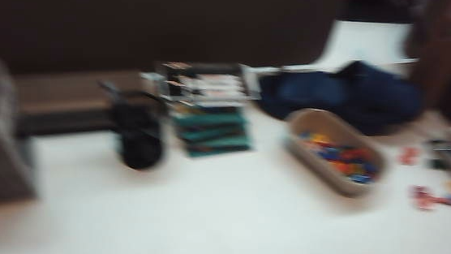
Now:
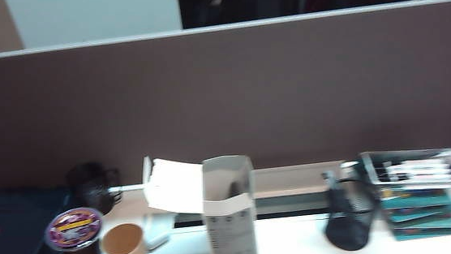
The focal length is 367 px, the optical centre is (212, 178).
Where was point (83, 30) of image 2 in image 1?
out of view
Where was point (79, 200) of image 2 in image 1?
out of view
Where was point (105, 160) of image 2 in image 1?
out of view
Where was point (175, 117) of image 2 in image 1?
out of view
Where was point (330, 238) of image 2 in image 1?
[122, 158]
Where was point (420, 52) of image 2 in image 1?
out of view
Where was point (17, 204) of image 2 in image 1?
out of view
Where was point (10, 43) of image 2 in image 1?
out of view
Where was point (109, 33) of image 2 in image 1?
out of view
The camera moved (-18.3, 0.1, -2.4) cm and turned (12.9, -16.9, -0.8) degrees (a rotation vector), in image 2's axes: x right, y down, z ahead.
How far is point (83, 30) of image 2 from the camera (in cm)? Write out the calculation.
Same point in image 1: out of view, so can't triangulate
Depth ≈ 210.6 cm
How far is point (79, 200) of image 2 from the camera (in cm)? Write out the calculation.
Same point in image 1: out of view, so can't triangulate
Depth ≈ 77.6 cm
